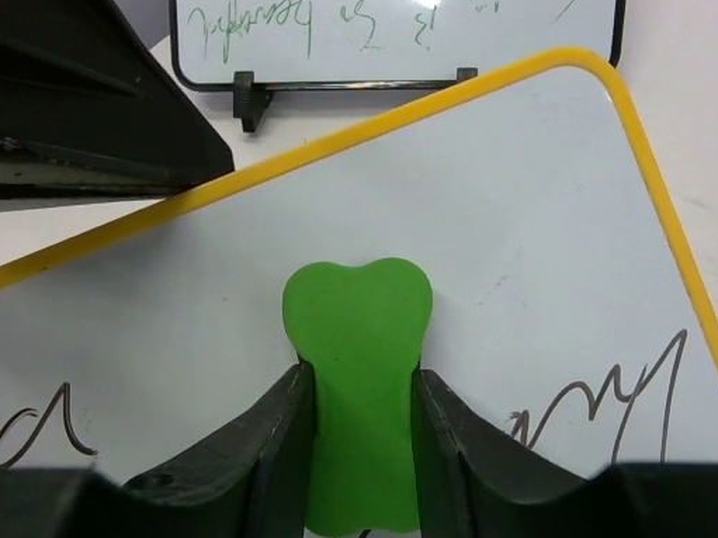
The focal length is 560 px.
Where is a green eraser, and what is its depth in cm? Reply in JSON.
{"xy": [356, 319], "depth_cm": 14.1}
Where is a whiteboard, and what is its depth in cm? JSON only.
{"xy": [312, 24], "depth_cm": 36.7}
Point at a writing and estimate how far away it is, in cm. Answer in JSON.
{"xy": [62, 395], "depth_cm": 14.7}
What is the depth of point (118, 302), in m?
0.148
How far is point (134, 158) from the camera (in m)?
0.136
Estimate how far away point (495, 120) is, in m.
0.164
